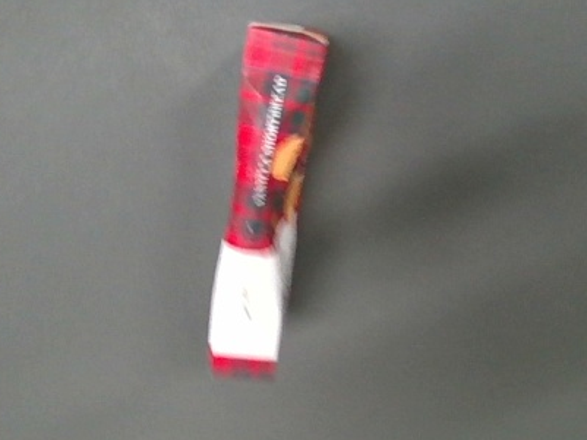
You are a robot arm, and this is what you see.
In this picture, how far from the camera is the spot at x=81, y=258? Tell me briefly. Approximately 449 mm.
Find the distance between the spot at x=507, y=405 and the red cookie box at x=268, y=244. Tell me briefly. 288 mm or so.
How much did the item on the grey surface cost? I can't tell its price from the photo.
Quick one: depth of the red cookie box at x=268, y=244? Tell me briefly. Looks like 373 mm.
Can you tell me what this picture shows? A narrow red plaid shortbread box with a white section near one end lies on a plain grey surface.
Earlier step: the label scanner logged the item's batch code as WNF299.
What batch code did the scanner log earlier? WNF299
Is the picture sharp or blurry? Somewhat blurry
